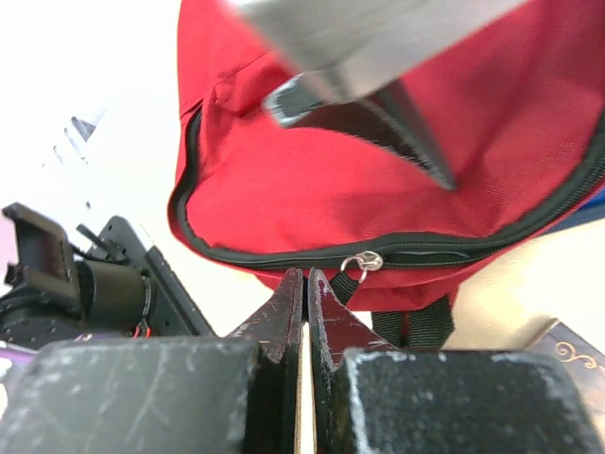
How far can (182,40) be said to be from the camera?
34.7 centimetres

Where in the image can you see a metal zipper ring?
(362, 262)

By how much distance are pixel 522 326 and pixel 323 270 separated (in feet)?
0.398

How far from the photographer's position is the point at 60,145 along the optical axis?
50.4 centimetres

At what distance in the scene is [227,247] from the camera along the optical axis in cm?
24.3

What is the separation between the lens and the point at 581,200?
0.523 ft

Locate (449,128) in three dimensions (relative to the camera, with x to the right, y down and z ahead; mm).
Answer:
(74, -56, 198)

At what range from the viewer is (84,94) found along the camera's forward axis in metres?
0.486

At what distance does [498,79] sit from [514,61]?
11 mm

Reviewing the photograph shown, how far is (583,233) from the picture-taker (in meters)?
0.206

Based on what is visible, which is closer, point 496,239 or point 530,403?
point 530,403

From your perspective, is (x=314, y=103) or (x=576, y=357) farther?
(x=576, y=357)

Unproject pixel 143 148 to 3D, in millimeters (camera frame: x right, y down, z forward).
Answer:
(-189, -96, 419)

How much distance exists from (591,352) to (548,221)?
75 mm

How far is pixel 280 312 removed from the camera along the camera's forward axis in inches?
3.83

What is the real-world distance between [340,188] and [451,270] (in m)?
0.082

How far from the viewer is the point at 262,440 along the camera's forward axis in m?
0.045

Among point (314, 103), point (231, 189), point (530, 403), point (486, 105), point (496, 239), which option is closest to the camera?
point (530, 403)
